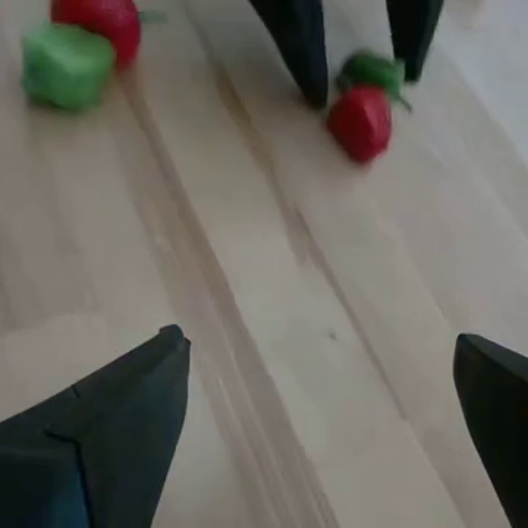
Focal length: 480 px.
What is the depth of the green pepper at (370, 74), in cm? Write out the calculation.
True size ≈ 3.4 cm
Endpoints: (343, 67), (402, 83)
Size in the image = √((402 − 343)² + (83 − 67)²) = 61 px
Distance = focal length × true size ÷ size in the image = 480 × 3.4 ÷ 61 = 26.8 cm
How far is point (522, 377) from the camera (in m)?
0.083
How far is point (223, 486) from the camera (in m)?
0.148
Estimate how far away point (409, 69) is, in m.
0.272
